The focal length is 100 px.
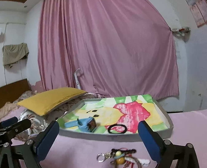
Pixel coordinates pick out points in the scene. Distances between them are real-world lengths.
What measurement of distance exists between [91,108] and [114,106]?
0.10 meters

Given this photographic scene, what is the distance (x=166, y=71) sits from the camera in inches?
43.93

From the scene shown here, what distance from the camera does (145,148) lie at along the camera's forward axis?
176 millimetres

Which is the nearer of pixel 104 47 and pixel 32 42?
pixel 104 47

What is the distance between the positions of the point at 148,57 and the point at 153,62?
0.291 feet

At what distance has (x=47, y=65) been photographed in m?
1.67

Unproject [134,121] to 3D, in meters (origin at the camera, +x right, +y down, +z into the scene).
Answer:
(0.104, 0.122, 0.286)

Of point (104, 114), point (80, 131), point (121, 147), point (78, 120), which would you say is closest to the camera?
point (121, 147)

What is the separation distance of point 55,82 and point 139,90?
1.53m

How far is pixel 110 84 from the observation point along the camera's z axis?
1425mm

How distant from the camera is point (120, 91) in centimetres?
139.7

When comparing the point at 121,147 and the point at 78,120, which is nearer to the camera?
the point at 121,147

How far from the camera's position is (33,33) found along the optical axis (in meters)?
1.68

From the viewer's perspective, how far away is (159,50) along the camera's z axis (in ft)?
3.55

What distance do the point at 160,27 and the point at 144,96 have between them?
1.20 m

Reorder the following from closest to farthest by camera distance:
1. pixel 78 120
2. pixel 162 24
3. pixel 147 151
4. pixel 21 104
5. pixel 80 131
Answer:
pixel 147 151 < pixel 80 131 < pixel 78 120 < pixel 21 104 < pixel 162 24

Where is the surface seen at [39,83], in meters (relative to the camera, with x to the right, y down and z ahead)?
(-1.516, -0.040, 1.940)

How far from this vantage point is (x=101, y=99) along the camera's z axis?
0.46 meters

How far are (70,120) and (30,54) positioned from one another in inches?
98.06

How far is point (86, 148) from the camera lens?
19.9 centimetres

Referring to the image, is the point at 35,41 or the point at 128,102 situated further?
the point at 35,41

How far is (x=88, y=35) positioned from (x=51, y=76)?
106.9 centimetres

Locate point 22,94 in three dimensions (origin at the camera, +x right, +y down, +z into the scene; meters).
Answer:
(-1.959, 0.189, 1.728)
